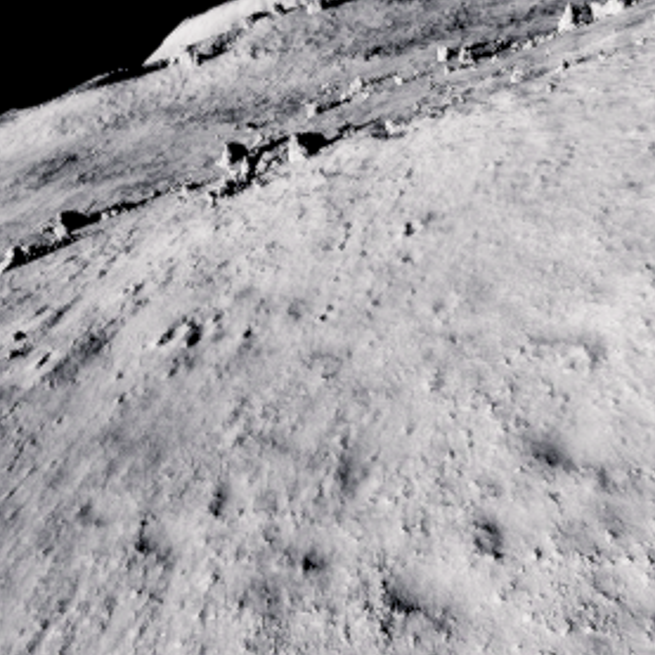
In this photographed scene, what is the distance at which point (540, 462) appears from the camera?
26.9 ft

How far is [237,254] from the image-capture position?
69.1ft

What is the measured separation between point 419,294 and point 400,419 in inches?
139

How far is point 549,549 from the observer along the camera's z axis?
7.20m

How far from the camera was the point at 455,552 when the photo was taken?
25.4 ft

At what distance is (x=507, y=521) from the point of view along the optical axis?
7740mm

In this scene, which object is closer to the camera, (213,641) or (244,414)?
(213,641)

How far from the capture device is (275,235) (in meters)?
21.0

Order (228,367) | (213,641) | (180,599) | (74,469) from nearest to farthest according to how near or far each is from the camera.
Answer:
(213,641), (180,599), (74,469), (228,367)

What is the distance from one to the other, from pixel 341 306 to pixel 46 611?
686 cm

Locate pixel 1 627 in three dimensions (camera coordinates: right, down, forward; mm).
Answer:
(-4060, 3674, 10137)

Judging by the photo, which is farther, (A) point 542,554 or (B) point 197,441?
(B) point 197,441

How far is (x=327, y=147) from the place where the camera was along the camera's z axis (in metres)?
30.5

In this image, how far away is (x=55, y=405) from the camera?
16505mm

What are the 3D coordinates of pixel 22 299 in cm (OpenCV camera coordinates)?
(-1200, -127, 3036)

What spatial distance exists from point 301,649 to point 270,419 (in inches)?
177

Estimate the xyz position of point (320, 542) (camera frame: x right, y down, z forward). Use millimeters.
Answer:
(-65, 2346, 8819)

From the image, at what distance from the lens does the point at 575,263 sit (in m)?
11.3

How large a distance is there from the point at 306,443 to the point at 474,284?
156 inches

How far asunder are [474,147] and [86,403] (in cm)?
1100

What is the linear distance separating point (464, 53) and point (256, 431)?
43.4 m

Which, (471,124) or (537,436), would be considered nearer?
(537,436)

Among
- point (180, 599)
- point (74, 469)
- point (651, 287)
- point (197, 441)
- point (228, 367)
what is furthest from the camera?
point (228, 367)
